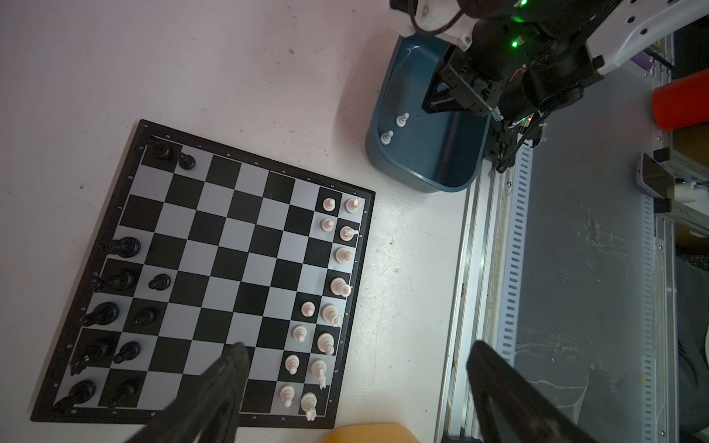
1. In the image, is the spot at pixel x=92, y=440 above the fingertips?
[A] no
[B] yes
[A]
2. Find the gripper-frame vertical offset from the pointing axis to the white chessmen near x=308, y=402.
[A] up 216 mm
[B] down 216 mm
[B]
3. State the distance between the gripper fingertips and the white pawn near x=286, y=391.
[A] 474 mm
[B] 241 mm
[B]
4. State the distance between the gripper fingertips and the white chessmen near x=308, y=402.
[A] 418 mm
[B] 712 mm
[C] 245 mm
[C]
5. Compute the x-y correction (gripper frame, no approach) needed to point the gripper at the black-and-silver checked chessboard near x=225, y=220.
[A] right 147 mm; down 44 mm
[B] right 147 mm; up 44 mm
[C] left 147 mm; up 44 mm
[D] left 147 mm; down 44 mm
[D]
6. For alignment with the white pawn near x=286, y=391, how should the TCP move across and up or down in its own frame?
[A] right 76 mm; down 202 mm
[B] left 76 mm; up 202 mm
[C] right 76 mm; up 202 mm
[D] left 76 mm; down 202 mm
[D]
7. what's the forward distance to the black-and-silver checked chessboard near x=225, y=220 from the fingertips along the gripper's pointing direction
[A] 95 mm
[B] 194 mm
[B]
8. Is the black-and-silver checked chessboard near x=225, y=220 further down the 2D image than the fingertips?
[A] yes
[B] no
[B]
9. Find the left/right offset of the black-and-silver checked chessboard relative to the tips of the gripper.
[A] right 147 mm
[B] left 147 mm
[B]
